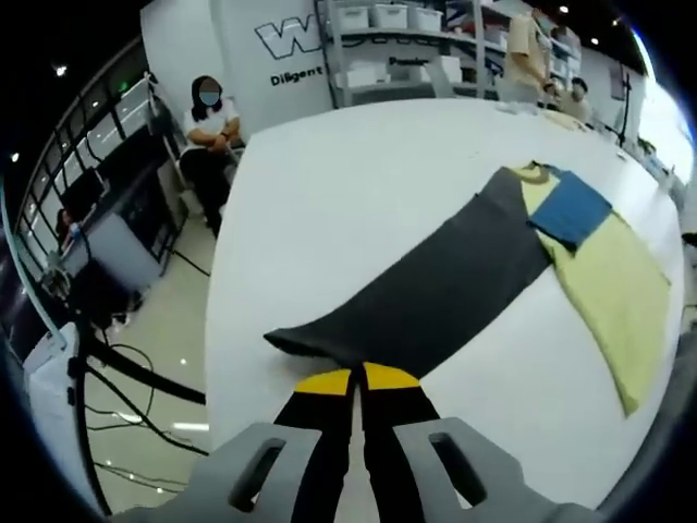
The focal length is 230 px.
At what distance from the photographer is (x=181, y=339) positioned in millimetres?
1026

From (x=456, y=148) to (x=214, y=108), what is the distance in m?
1.74

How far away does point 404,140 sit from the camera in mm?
461

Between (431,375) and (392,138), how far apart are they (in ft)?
1.58

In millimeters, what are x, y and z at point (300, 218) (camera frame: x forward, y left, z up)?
(315, 75, 59)

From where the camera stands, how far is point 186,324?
1095 millimetres

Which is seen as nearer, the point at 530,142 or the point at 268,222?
the point at 268,222

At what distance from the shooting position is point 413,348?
0.18 metres

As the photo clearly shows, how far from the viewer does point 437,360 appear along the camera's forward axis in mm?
169

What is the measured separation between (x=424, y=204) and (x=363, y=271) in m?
0.14

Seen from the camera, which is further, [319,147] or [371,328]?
[319,147]

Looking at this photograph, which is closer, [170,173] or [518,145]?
[518,145]

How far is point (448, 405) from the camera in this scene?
143 millimetres

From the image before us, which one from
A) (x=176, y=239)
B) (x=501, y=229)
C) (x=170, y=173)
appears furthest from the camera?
(x=176, y=239)

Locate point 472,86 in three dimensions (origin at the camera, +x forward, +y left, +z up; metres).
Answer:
(1.641, -1.218, 1.795)

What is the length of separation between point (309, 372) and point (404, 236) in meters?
0.18

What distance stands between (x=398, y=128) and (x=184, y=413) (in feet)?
4.97

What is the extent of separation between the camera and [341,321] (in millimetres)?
204

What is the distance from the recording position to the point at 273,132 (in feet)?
2.21

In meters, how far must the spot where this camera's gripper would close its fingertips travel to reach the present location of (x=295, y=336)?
0.07

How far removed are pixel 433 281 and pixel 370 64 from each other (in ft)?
7.43

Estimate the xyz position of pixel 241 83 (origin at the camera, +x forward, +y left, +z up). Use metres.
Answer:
(1.542, 1.089, 1.715)

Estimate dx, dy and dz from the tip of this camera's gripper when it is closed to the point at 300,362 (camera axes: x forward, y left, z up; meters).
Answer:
(0.060, 0.044, -0.038)

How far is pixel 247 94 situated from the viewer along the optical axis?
165.5cm

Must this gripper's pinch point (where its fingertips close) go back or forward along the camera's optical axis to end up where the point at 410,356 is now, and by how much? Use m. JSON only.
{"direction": "forward", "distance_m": 0.050}

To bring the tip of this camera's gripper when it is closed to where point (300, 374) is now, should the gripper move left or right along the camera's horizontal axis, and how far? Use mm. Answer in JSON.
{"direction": "left", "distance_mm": 43}

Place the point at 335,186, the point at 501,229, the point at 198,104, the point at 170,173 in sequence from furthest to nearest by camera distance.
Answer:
the point at 170,173 > the point at 198,104 > the point at 335,186 > the point at 501,229
